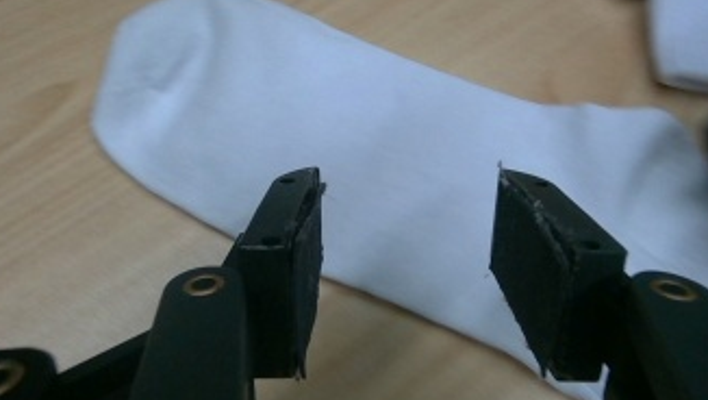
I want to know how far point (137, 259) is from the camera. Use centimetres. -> Around 13.1 cm.
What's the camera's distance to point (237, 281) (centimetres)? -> Around 7.1 cm.
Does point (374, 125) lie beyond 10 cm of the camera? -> Yes.
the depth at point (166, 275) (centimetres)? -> Around 12.9 cm.
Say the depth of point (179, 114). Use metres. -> Around 0.143 m.
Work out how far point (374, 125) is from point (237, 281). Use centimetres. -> Around 8.9 cm.
